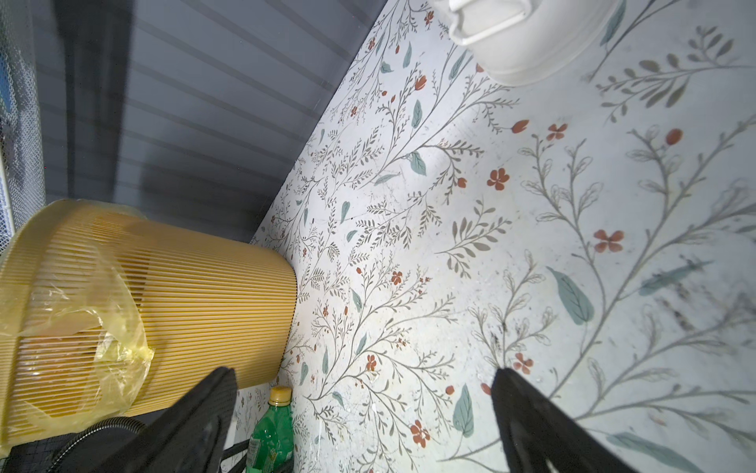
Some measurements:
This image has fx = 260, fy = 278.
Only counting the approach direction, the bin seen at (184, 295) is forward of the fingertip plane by 0.20 m.
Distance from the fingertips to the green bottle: 0.37 m.
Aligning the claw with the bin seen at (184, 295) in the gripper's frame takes 0.22 m to the left and 0.13 m down.
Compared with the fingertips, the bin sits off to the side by 0.22 m to the left.
